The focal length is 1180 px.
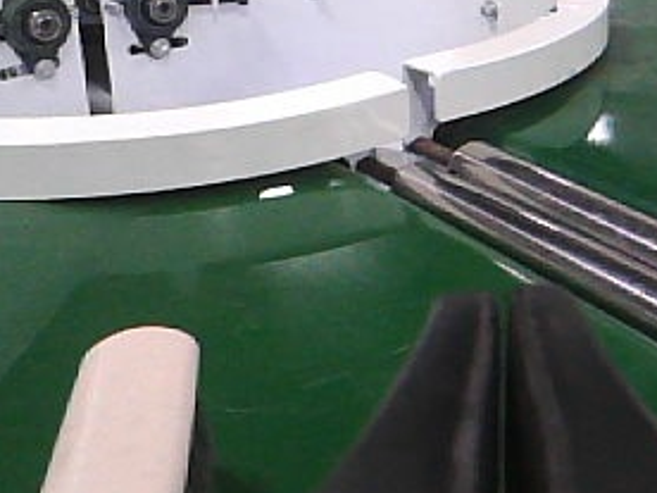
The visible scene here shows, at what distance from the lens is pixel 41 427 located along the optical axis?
471 millimetres

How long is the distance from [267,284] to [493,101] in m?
0.239

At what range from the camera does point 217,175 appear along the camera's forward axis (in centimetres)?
64.8

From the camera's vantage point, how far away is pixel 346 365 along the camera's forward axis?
1.612 ft

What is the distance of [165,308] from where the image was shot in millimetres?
544

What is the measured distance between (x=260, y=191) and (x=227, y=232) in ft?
0.166

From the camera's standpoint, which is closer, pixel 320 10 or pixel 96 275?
pixel 96 275

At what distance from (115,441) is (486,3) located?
2.562 ft

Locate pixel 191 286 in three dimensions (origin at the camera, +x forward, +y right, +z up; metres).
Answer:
(0.560, -0.061, -0.017)

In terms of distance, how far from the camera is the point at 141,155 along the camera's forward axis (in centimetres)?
63.9

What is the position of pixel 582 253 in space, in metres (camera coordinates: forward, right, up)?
(0.565, 0.122, -0.005)

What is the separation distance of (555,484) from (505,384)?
0.022 metres

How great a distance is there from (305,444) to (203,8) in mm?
781

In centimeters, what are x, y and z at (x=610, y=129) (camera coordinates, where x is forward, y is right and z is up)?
(71.3, 17.4, 7.1)

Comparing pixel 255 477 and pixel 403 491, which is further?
pixel 255 477

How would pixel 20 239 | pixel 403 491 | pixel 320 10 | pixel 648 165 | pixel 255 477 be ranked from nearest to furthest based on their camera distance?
pixel 403 491
pixel 255 477
pixel 20 239
pixel 648 165
pixel 320 10

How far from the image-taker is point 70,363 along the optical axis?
50.9cm

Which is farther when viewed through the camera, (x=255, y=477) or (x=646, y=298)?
(x=646, y=298)

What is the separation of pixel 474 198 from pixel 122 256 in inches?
7.20

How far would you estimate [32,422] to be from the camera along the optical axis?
47.3 centimetres

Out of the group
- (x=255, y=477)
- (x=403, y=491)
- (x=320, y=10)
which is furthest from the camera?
(x=320, y=10)

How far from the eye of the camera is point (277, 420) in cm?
46.2

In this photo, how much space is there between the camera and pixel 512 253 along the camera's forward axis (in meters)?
0.574
